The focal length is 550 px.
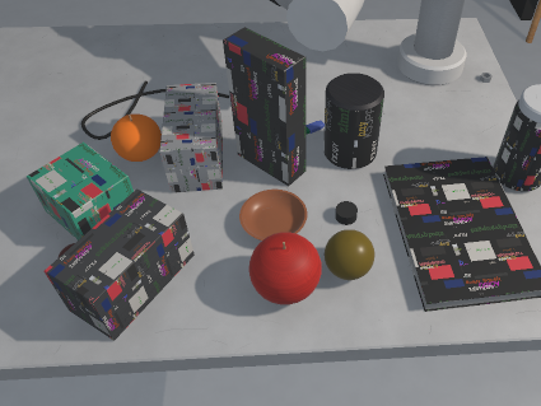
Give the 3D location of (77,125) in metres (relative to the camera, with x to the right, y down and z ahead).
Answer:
(-0.279, -0.113, 0.820)

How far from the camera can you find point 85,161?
67.7cm

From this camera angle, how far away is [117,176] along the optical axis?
65.8 centimetres

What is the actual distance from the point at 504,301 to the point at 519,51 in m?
1.98

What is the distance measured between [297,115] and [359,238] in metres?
0.17

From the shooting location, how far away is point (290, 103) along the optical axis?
0.62m

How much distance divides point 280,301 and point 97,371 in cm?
20.3

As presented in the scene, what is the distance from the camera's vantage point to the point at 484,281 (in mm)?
592

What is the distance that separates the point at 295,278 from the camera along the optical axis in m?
0.56

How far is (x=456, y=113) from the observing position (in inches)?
31.53

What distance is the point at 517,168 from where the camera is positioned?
0.66m

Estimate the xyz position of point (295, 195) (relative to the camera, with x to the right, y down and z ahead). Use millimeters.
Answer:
(32, -10, 688)

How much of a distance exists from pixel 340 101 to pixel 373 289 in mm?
229

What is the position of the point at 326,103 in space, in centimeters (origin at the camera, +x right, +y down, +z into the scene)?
(7.0, -12.5, 68.3)

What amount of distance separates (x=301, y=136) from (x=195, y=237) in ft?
0.58

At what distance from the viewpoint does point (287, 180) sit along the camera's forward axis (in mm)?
713

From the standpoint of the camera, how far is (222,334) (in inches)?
23.22
